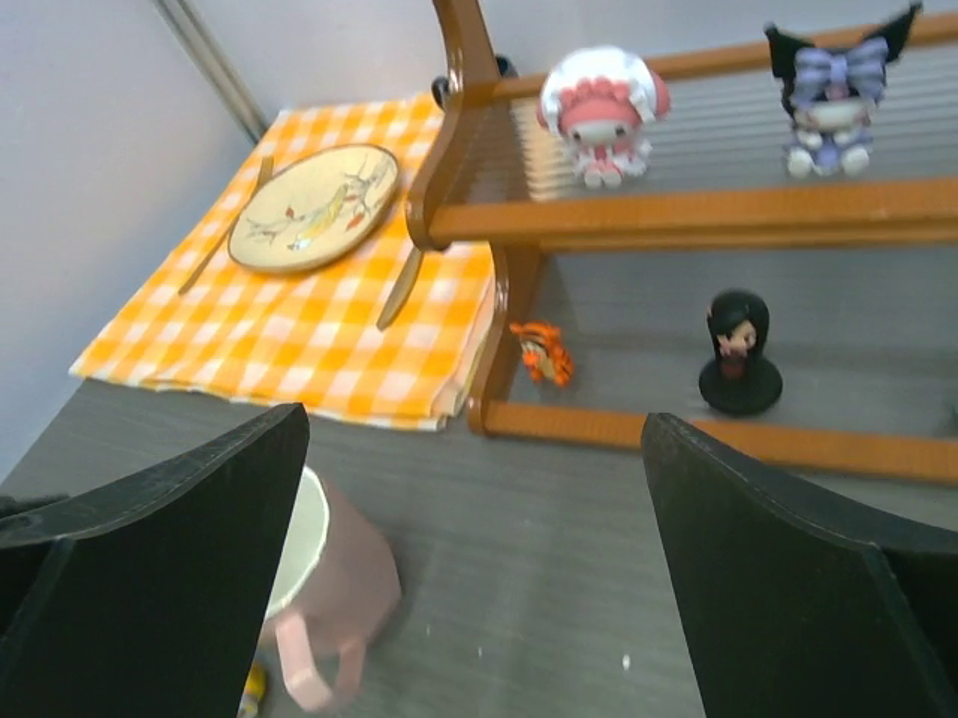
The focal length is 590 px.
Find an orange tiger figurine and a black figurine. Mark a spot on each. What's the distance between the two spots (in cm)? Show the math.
Orange tiger figurine: at (547, 359), depth ~ 37.0 cm
Black figurine: at (740, 382), depth ~ 34.6 cm
Difference across the image ~ 11.3 cm
Depth difference = 37.0 - 34.6 = 2.4 cm
Total distance = sqrt(difference across the image**2 + depth difference**2) = sqrt(11.3**2 + 2.4**2) = 11.6 cm
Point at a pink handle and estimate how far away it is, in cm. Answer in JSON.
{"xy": [307, 687], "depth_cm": 24.6}
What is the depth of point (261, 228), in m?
0.64
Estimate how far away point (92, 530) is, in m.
0.07
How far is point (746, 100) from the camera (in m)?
0.30
